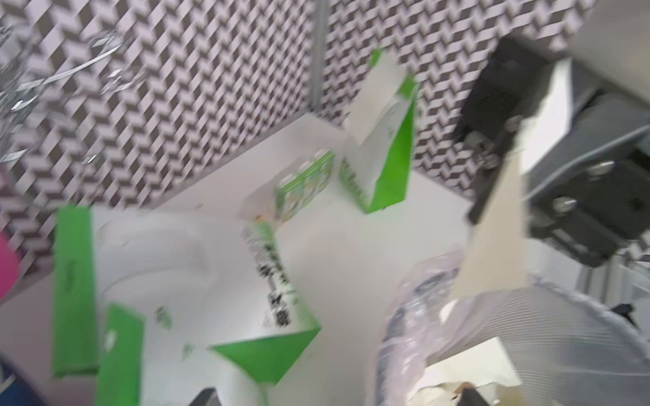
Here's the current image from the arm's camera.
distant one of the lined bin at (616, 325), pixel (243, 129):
Pixel (243, 129).
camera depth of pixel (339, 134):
0.867 metres.
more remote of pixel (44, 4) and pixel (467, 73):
Pixel (467, 73).
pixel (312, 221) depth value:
0.683 metres.
